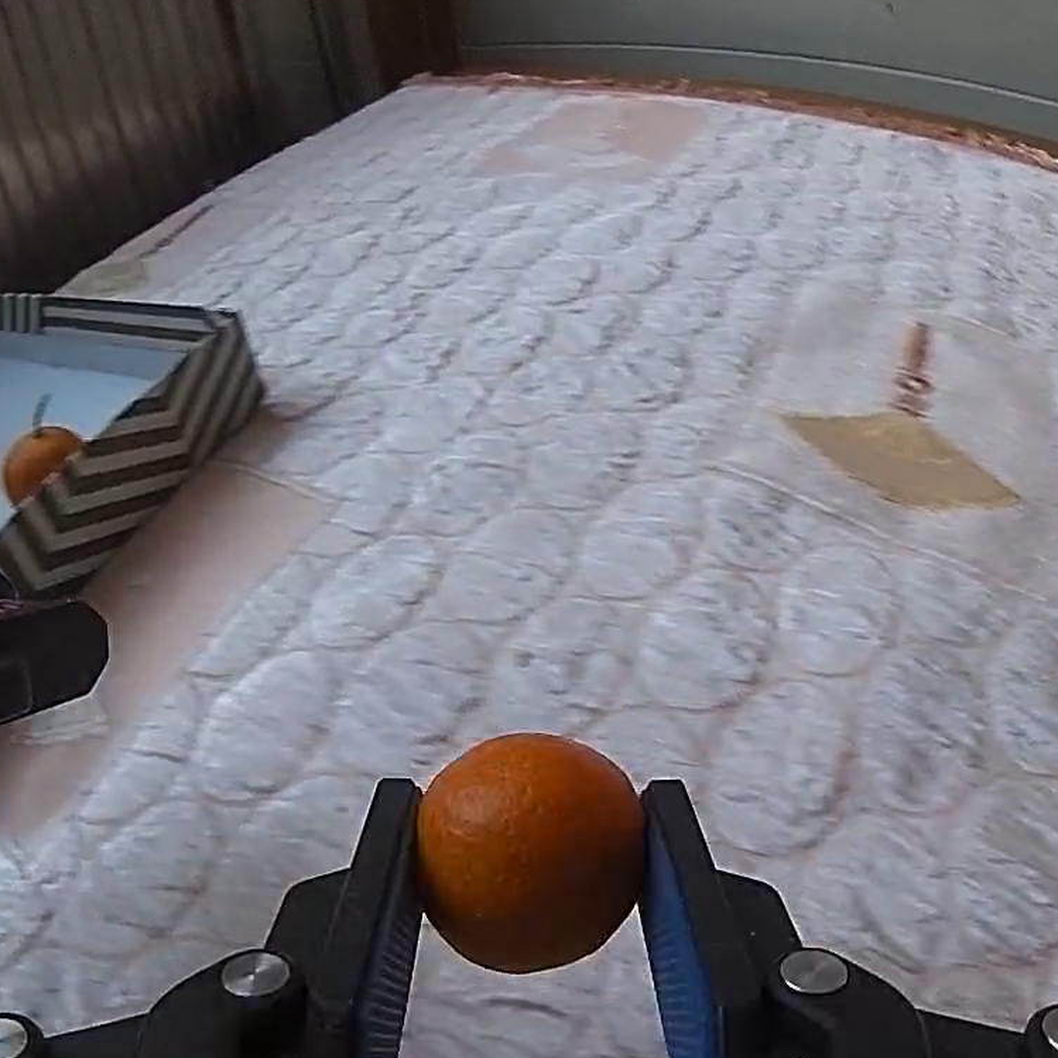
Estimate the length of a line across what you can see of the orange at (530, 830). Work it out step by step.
Actual size ≈ 3.1 cm
Edge pixels: (530, 733), (530, 971)
Size in pixels = 971 - 733 = 238 px
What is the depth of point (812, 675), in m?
0.191
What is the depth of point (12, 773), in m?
0.196
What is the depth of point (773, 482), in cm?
23.7
